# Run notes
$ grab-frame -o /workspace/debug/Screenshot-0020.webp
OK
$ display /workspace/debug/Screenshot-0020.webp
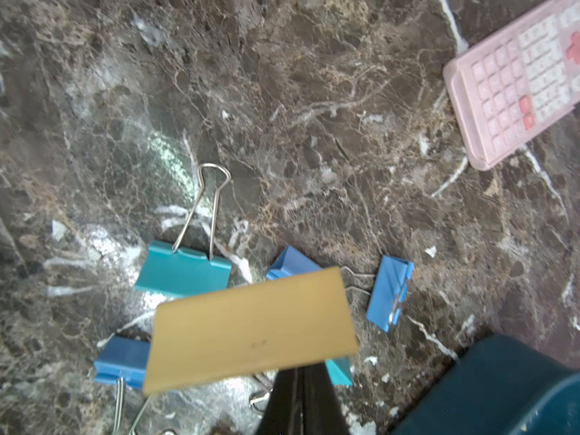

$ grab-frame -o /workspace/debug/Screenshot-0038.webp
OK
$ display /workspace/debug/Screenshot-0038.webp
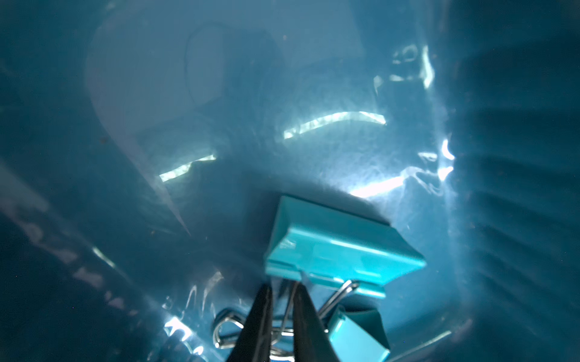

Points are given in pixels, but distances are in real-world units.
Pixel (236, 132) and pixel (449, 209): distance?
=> 8.4 cm
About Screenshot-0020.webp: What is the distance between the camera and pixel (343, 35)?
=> 15.9 cm
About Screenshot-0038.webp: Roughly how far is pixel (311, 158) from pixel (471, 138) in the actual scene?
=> 5.0 cm
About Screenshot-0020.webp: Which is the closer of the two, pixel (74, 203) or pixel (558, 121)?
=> pixel (74, 203)
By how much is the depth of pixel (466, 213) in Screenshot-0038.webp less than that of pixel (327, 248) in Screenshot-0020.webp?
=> 10.6 cm
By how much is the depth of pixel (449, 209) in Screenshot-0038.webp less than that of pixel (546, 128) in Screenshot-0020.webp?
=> 10.3 cm
